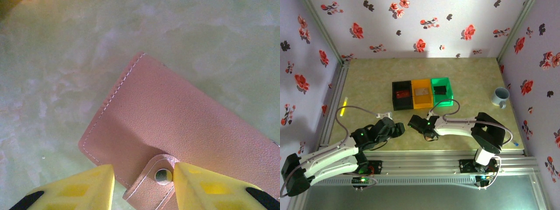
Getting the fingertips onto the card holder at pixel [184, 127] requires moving 2.1 cm to the right, 2.3 cm up and 0.9 cm forward.
